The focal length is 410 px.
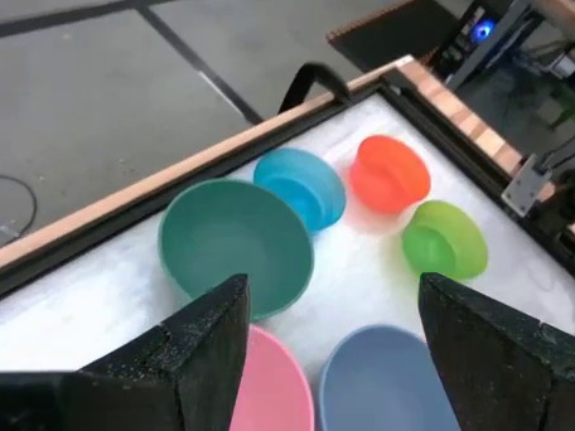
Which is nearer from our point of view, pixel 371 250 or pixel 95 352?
pixel 95 352

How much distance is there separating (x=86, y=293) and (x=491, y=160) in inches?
27.19

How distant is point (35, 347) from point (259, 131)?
363mm

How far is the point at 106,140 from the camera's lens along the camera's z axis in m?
1.345

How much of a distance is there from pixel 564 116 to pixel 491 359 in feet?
11.700

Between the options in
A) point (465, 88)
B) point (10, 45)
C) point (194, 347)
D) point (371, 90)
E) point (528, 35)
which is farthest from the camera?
point (528, 35)

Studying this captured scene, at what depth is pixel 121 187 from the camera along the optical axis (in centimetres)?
126.7

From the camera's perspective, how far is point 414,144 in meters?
0.709

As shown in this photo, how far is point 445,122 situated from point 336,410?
567 millimetres

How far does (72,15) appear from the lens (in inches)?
63.73

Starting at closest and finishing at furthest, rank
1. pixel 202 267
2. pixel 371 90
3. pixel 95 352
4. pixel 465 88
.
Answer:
pixel 95 352 < pixel 202 267 < pixel 371 90 < pixel 465 88

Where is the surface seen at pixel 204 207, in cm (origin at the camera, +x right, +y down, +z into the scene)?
(-8.5, -0.8, 42.7)

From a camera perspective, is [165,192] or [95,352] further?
[165,192]

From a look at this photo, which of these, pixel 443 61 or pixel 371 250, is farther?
pixel 443 61

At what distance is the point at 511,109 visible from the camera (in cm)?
266.4

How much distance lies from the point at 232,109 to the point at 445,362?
1678mm

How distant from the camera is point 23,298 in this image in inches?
14.59

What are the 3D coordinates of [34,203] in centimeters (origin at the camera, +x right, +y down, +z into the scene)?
(-69.7, -3.3, 113.6)

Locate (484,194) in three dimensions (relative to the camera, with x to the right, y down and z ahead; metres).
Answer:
(0.347, -0.036, 0.706)

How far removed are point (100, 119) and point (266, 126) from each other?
1.018 metres

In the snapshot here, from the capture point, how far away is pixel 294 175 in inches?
20.87

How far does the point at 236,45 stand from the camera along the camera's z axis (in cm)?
197.1

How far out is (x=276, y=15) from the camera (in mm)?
2288
